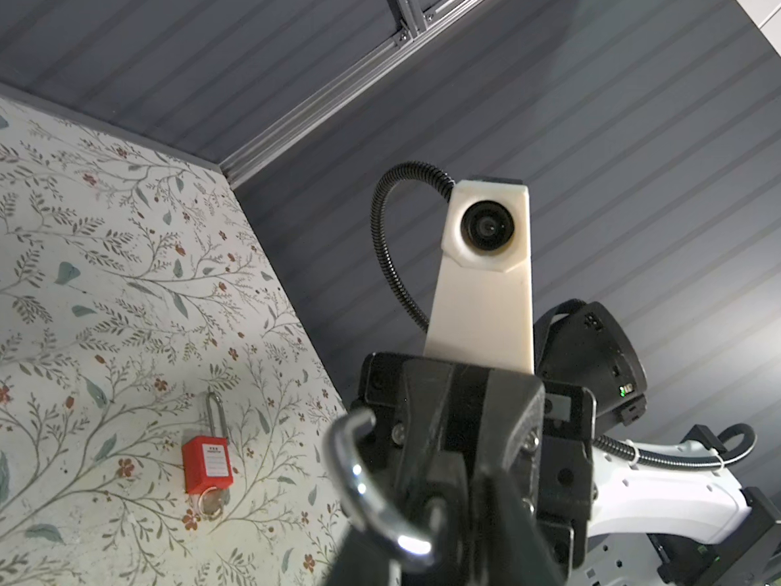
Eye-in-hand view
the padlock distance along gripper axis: 23.9 cm
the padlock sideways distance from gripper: 22.0 cm left
